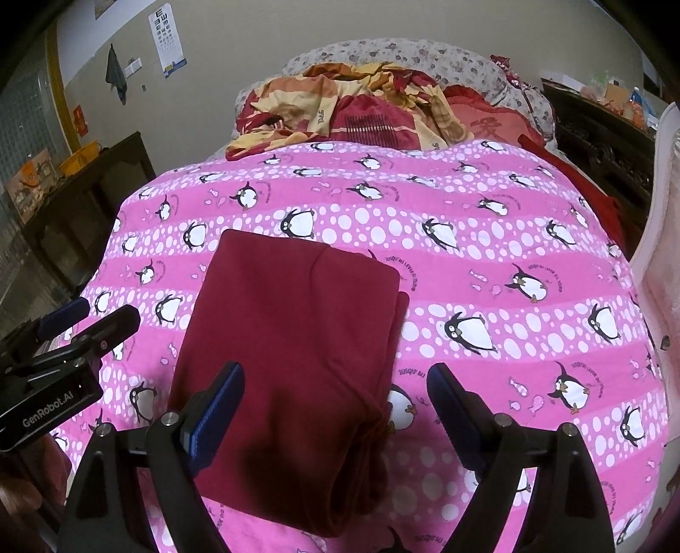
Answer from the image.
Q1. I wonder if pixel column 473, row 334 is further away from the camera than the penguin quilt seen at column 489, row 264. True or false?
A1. false

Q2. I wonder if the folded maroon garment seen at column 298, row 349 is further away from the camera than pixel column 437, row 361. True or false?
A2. false

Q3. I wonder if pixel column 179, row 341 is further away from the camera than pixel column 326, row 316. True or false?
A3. true

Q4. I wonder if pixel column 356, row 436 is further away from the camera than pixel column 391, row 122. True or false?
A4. false

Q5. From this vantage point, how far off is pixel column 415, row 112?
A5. The camera is 65.3 cm from pixel column 415, row 112.

